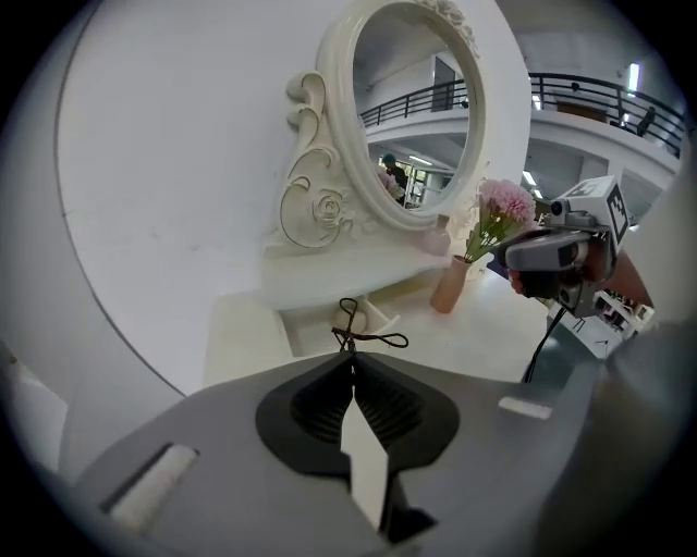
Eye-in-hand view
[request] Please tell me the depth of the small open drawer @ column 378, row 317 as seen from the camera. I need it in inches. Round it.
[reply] 10 in
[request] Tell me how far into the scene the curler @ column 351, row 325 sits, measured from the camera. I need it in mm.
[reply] 264 mm
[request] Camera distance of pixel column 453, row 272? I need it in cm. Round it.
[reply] 32 cm
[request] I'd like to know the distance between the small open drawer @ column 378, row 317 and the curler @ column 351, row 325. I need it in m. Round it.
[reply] 0.05 m
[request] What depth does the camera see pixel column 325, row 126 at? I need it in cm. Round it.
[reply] 21 cm
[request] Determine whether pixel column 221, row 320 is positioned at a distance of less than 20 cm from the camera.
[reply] nope
